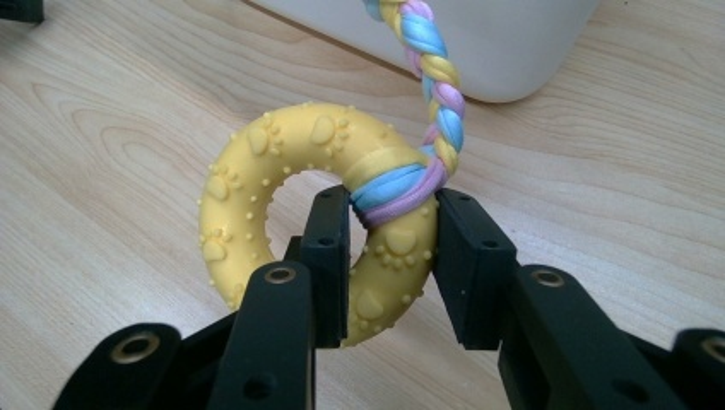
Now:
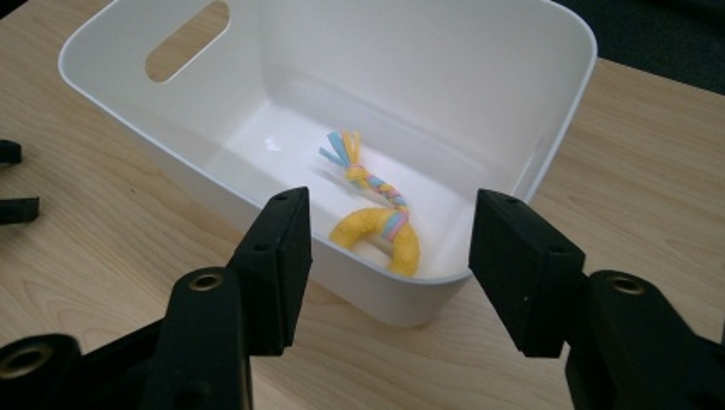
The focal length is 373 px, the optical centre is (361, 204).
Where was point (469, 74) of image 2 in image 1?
out of view
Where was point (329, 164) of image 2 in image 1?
out of view
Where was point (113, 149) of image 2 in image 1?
out of view
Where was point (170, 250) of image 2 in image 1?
[199, 48]
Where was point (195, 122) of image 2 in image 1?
out of view
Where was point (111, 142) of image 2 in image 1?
out of view
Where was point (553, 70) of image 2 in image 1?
out of view
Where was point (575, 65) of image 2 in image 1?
out of view
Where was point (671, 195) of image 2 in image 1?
out of view
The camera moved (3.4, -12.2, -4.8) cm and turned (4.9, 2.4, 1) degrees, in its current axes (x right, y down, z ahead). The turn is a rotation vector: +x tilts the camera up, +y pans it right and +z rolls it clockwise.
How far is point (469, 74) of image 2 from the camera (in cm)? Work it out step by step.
Match in image 1: out of view, so can't triangulate
Depth by eye ≈ 27.1 cm
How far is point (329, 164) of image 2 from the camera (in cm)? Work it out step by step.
Match in image 1: out of view, so can't triangulate
Depth by eye ≈ 33.1 cm
